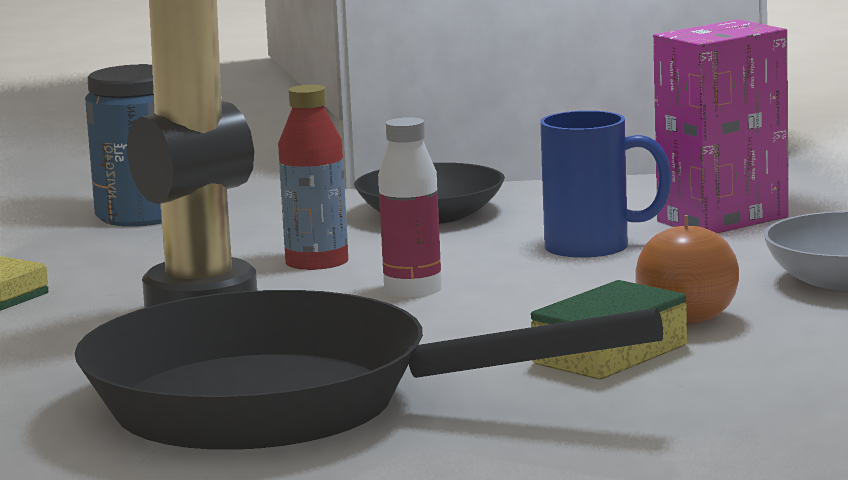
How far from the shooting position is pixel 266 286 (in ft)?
6.624

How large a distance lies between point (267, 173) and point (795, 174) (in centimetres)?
49.6

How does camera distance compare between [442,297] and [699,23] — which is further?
[699,23]

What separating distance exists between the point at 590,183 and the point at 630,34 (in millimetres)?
284

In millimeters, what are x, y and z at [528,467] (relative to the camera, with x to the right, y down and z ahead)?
(66, 144, 1598)

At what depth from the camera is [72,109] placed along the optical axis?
2707 millimetres

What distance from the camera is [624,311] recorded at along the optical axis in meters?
1.778

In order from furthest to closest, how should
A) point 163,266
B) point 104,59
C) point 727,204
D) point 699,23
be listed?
point 104,59 → point 699,23 → point 727,204 → point 163,266

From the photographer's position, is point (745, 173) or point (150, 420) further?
point (745, 173)

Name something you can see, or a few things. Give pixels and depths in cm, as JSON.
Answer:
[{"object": "mug", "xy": [592, 182], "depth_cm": 204.2}, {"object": "bottle", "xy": [409, 212], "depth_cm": 195.3}]

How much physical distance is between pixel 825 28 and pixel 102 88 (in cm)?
107.7

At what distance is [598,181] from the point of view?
80.42 inches

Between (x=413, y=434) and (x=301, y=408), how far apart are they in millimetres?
81

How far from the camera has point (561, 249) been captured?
206.4 cm

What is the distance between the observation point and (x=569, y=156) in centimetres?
203.8

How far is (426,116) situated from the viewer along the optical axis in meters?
2.296

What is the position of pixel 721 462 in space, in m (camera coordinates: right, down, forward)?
(0.188, 0.141, 1.591)

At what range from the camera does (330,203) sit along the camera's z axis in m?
2.049
